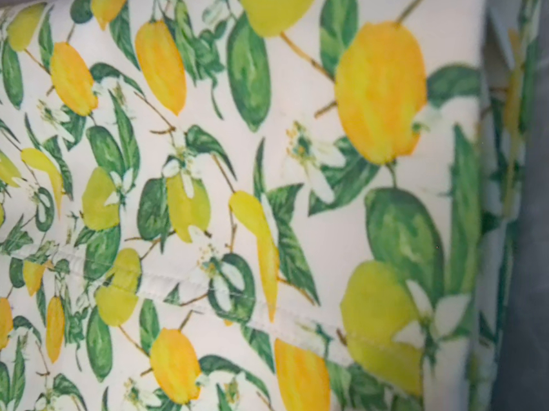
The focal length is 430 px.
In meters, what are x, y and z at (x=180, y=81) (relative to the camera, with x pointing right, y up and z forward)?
(-0.023, 0.031, 0.126)

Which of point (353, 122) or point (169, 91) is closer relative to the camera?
point (353, 122)

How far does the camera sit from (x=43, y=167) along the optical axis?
205 millimetres

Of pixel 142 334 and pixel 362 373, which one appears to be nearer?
pixel 362 373

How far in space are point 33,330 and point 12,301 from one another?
2.4cm

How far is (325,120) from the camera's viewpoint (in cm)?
8.9

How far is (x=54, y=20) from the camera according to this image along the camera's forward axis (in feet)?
0.55

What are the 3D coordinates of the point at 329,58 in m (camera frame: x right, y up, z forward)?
(0.011, 0.027, 0.086)

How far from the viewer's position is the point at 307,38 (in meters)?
0.09

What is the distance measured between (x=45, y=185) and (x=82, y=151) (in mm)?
40

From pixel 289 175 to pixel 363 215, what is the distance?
21 mm

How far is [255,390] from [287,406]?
0.49 inches

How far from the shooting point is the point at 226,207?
0.12 m

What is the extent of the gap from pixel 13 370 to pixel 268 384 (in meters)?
0.17

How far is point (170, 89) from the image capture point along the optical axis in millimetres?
130

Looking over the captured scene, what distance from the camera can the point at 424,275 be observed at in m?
0.07

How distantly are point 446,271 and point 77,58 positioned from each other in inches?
5.52

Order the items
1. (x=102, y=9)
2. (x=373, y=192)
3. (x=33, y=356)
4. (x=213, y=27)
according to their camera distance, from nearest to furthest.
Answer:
(x=373, y=192) < (x=213, y=27) < (x=102, y=9) < (x=33, y=356)

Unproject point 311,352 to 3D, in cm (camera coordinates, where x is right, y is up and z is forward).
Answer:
(0.9, -3.2, 10.2)

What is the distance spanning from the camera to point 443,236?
0.07 metres

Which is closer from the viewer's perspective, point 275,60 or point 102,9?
point 275,60

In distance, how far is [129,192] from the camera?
16.0 cm

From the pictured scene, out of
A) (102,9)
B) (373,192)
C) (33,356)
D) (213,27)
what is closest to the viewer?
(373,192)
